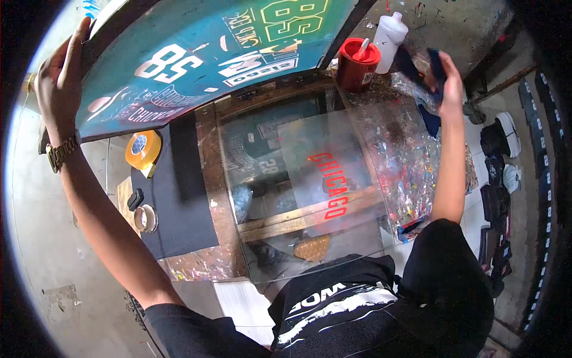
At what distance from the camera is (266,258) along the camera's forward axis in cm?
45.5

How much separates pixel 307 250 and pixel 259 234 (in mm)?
238

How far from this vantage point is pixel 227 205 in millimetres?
482

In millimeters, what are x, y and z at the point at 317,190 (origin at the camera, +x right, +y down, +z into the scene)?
(72, 20, 460)

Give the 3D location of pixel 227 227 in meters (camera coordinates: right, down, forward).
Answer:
(-0.166, 0.122, 0.474)

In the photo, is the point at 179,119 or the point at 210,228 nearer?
the point at 210,228

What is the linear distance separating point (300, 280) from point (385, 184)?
33.6 cm

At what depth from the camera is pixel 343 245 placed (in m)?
0.52

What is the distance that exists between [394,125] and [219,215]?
568 mm

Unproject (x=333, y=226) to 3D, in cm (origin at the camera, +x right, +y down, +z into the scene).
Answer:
(11.0, 11.0, 43.8)

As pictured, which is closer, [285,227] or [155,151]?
[285,227]

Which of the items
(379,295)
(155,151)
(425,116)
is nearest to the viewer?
(379,295)

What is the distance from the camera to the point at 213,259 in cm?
47.0

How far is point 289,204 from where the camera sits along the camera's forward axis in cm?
46.7

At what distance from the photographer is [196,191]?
0.50m

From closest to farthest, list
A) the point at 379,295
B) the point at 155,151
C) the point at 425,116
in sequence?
1. the point at 379,295
2. the point at 425,116
3. the point at 155,151

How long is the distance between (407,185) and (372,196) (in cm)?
11.2

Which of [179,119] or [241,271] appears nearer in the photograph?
[241,271]

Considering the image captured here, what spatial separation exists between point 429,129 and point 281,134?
531mm

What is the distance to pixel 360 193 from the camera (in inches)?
18.02

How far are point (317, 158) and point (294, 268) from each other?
0.35 metres

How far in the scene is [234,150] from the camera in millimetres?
708

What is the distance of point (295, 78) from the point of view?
19.59 inches
